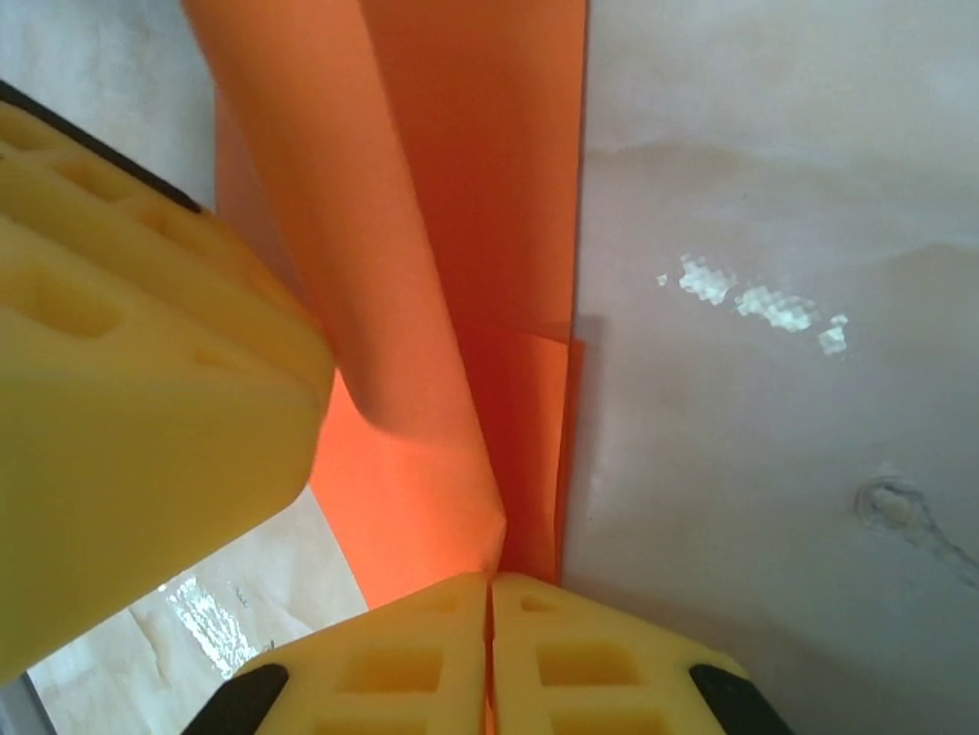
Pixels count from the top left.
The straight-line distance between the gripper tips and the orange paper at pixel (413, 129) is 7.6 cm.
